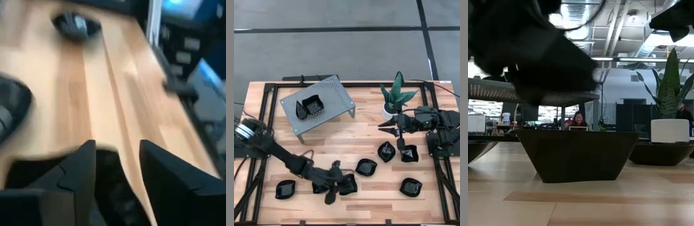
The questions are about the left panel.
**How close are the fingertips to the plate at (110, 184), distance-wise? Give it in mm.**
81

